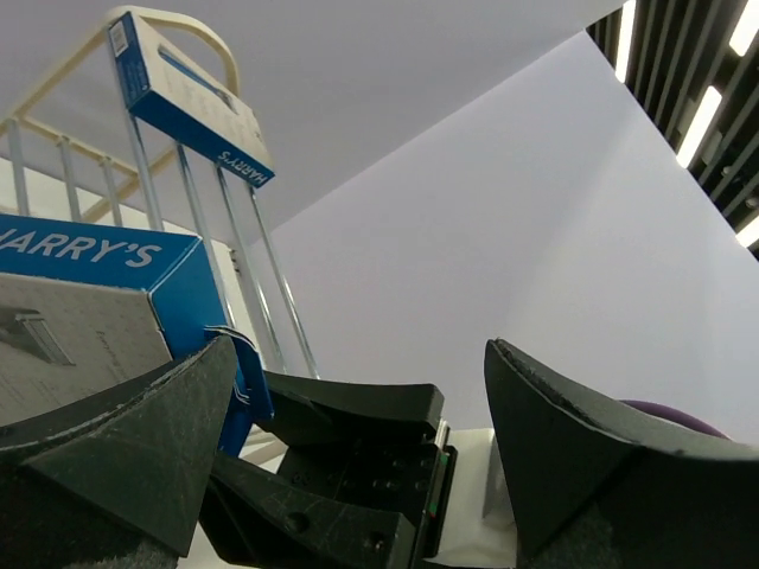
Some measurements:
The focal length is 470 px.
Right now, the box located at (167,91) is 39.9 cm from the gripper tips.
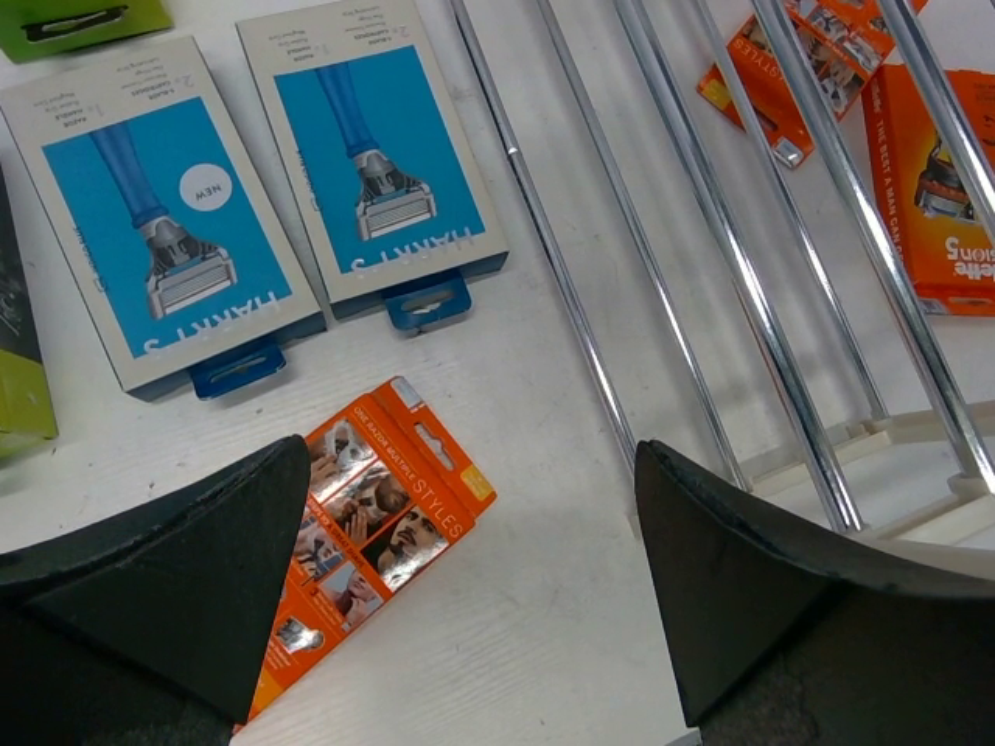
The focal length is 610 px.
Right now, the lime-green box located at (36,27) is 39.8 cm from the gripper tips.
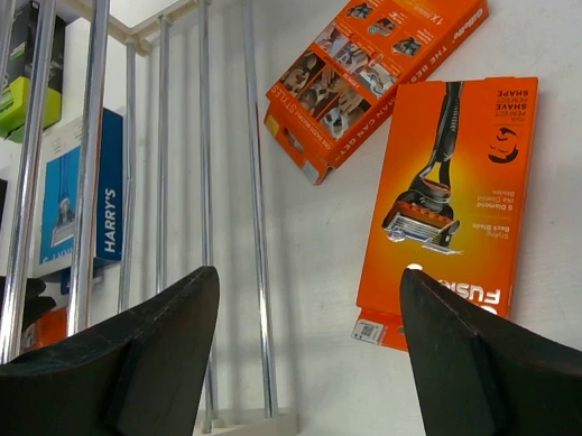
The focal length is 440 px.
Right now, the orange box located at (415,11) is 28.0 cm from the gripper tips.
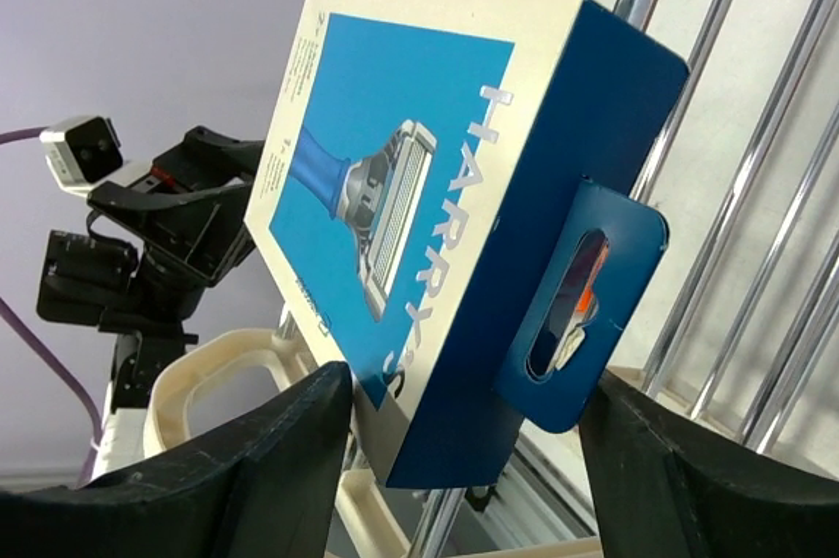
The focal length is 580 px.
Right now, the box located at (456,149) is 5.5 cm from the gripper tips.
